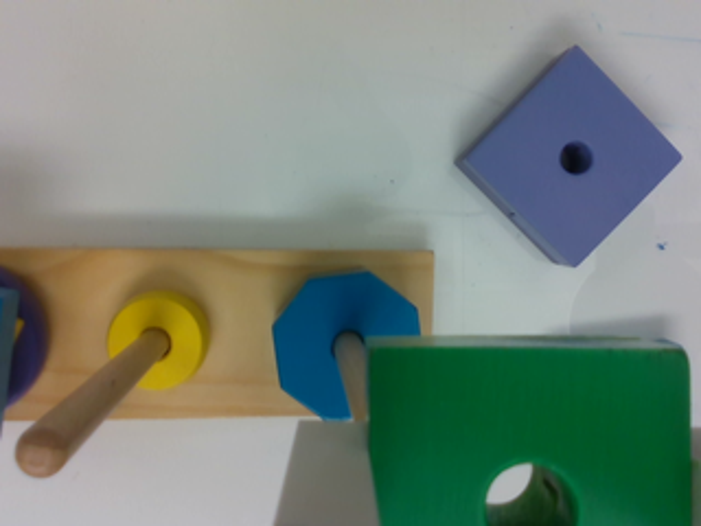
<question>Estimate how far from the lens the surface at [268, 305] is.
A) 0.187 m B) 0.344 m</question>
<answer>B</answer>
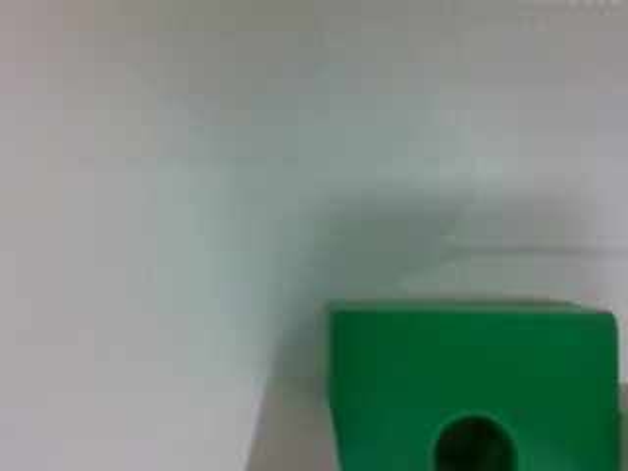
<question>Estimate how far from the lens the surface at [560, 18] is.
A) 0.271 m B) 0.051 m C) 0.089 m D) 0.155 m</question>
<answer>D</answer>
